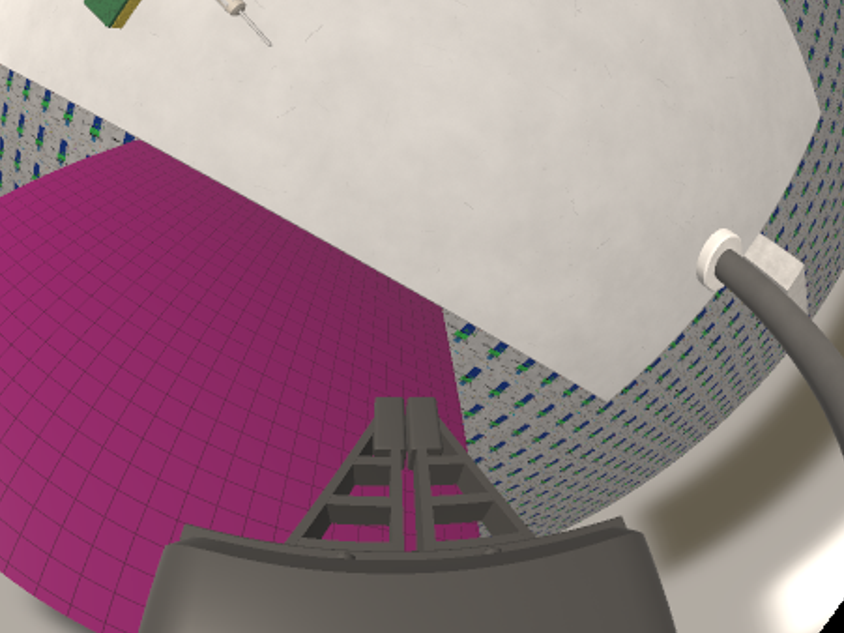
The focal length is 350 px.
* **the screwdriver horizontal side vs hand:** left
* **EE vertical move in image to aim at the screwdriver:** up
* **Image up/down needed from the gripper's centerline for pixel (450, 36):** up
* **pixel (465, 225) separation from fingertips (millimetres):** 240
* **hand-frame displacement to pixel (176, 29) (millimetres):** 206 left, 206 up and 226 forward
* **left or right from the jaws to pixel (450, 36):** right
